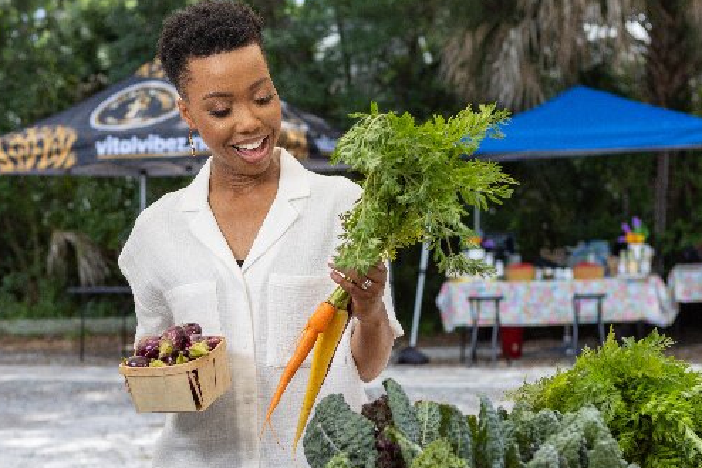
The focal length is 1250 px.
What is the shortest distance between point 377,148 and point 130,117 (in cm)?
1036

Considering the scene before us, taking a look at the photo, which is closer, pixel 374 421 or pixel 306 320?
pixel 374 421

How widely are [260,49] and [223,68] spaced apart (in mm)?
125

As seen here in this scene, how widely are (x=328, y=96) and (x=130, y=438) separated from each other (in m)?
9.28

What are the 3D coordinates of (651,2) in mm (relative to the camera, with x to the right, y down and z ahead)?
(3292, -2537, 13797)

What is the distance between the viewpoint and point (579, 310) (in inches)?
481

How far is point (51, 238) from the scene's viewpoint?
18266mm

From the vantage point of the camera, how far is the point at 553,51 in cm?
1455

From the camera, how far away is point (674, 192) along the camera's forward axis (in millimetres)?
15552

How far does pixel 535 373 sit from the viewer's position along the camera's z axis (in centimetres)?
1164

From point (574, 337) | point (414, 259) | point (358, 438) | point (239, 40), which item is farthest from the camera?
point (414, 259)

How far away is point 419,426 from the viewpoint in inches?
79.5

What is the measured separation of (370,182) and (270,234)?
516mm

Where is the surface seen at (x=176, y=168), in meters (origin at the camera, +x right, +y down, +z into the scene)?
(-1.93, -0.72, 13.84)

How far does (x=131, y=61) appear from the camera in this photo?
18.3 meters

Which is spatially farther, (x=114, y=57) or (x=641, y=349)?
(x=114, y=57)

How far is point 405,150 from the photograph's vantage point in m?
2.08

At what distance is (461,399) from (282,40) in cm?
846

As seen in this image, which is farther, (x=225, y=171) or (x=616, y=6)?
(x=616, y=6)

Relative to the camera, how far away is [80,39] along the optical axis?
63.4 feet

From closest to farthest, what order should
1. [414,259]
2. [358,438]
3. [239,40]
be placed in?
[358,438] → [239,40] → [414,259]

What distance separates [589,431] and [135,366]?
97 centimetres

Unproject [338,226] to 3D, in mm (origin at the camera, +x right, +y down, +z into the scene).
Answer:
(-25, -15, 2615)
